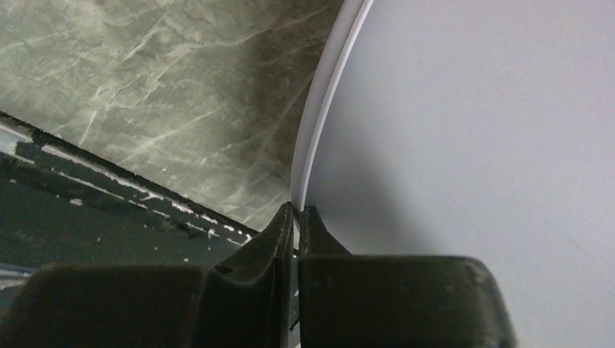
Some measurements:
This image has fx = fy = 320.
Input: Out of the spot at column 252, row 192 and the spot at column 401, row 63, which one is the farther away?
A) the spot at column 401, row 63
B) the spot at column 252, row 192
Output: B
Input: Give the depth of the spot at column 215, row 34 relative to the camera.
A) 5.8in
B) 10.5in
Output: A
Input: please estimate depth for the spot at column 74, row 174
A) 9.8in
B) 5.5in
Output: B
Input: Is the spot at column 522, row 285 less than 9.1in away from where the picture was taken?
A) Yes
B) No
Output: A
